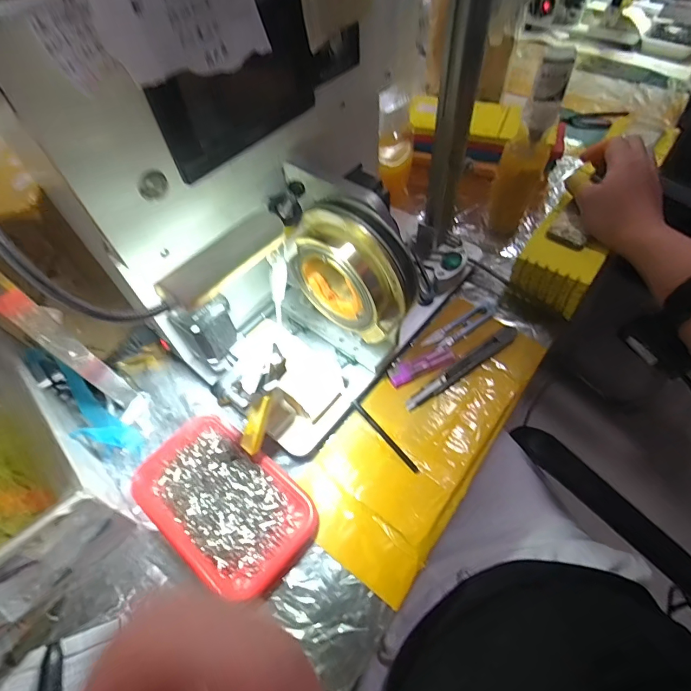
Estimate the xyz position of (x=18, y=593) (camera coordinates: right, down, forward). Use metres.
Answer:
(-0.235, 0.178, 0.299)

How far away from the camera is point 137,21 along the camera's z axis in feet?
0.742

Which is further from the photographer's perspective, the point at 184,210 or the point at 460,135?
the point at 460,135

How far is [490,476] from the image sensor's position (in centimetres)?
53.5

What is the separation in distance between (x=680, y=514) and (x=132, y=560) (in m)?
1.304

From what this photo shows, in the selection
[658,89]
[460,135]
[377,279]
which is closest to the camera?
[377,279]

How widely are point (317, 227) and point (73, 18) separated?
186 millimetres

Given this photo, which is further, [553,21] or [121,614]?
[553,21]

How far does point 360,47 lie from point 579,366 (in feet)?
3.727

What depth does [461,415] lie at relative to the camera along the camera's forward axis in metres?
0.437

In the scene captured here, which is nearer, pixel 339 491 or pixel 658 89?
pixel 339 491

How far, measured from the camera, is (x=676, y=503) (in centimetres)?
108.7

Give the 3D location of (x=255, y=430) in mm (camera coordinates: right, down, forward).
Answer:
(-80, 75, 371)

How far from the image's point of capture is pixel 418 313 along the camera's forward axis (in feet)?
1.626

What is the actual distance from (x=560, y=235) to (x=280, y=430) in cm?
38.8

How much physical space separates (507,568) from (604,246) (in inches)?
14.65

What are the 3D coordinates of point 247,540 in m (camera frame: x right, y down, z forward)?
(-0.088, 0.175, 0.374)

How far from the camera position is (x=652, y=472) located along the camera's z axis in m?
1.120

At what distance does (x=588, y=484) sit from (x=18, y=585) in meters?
0.611

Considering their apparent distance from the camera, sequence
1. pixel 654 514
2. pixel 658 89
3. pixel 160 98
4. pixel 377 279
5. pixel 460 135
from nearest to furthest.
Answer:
pixel 160 98, pixel 377 279, pixel 460 135, pixel 658 89, pixel 654 514

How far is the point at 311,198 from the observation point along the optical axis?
1.172 feet

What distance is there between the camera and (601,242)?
0.481 meters

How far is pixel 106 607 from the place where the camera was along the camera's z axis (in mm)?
364
